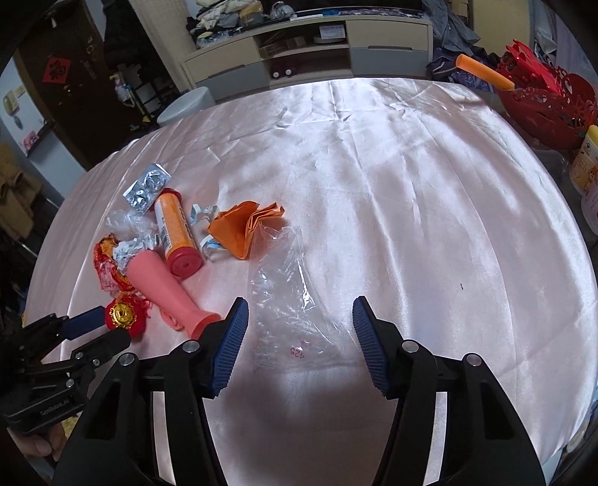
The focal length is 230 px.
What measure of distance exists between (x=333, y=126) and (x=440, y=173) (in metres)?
0.130

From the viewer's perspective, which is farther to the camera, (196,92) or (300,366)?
(196,92)

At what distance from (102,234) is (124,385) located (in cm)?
30.3

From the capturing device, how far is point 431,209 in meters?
0.153

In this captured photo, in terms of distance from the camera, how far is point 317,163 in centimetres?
20.5

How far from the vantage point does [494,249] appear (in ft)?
0.406

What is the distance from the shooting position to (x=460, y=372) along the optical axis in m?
0.058

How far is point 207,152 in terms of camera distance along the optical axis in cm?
26.6

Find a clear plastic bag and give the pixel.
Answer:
(288,295)

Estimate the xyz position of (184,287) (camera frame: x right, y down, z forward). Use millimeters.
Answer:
(-92, 33, 168)

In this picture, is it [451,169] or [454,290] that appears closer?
[454,290]

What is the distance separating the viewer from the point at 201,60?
95.2 centimetres

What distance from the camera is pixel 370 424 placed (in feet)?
0.309

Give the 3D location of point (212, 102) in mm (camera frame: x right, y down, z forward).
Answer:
(-492, -818, 1063)

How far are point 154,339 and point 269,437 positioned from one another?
11.6 centimetres

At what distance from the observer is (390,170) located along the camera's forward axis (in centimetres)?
18.1

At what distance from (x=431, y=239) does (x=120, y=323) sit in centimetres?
24.5

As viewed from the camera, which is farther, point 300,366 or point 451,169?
point 451,169
